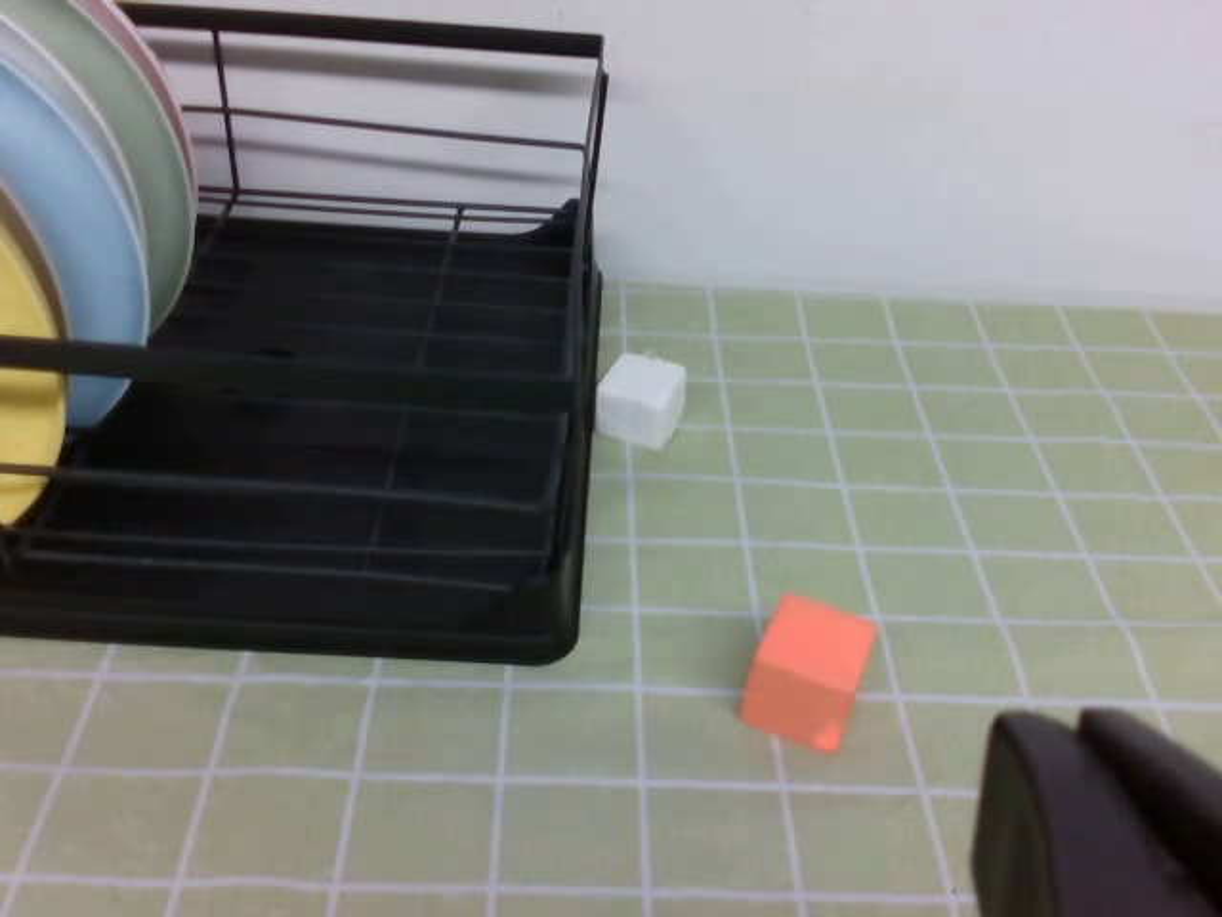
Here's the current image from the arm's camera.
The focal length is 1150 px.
Q1. Can you estimate how wide the orange cube actually is?
A1. Close to 3.7 cm.

Q2. How long is the orange cube at its longest point?
A2. Somewhere around 5.4 cm.

Q3. What's the z-distance of the orange cube from the camera?
A3. I'd say 41.4 cm.

